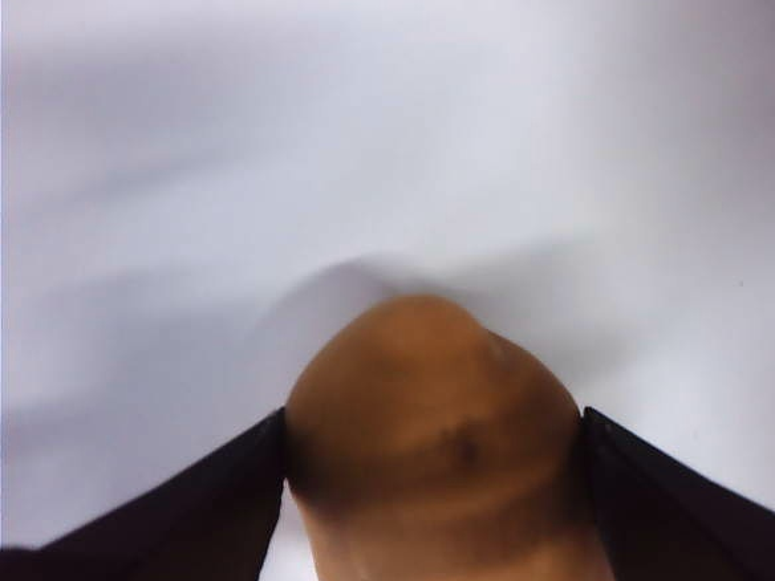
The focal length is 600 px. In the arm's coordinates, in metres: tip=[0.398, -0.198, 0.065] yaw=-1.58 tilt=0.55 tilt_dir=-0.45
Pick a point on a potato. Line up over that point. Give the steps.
Potato: at (445, 455)
Where the gripper would land: (434, 430)
Offset right in the image ≈ -0.003 m
Offset up in the image ≈ -0.003 m
Image right, in the arm's axes = (cos(yaw), sin(yaw)) = (cos(-1.58), sin(-1.58)) = (-0.009, -1.000)
Image up, in the arm's axes = (-sin(yaw), cos(yaw)) = (1.000, -0.009)
Move = offset right × image right + offset up × image up = -0.003 × (-0.009, -1.000) + (-0.003) × (1.000, -0.009) = (-0.003, 0.003) m
Target = tip + move = (0.398, -0.198) + (-0.003, 0.003) = (0.395, -0.195) m
Distance to move = √((-0.003)² + 0.003²) = 0.004 m
Lined up to begin with (within 0.02 m)? 0.004 < 0.02, so yes
